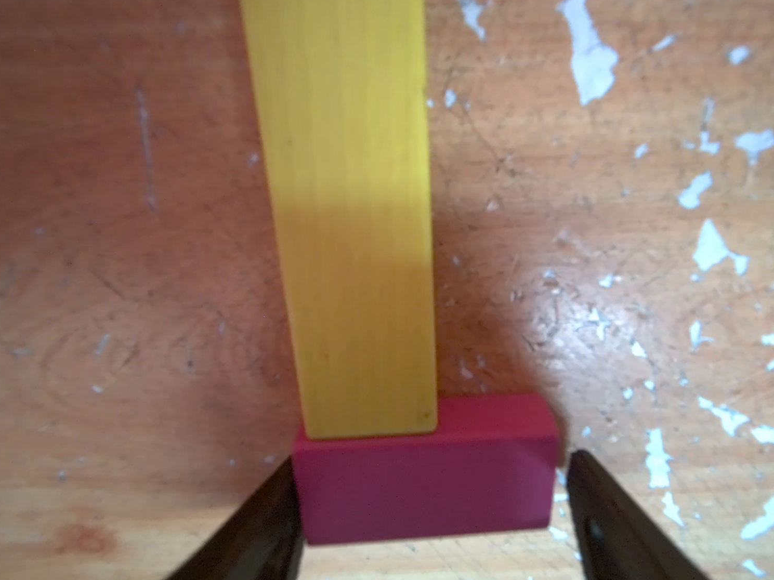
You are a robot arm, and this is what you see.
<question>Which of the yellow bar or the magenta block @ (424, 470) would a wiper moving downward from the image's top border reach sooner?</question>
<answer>The yellow bar</answer>
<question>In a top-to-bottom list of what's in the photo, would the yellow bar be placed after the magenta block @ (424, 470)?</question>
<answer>No</answer>
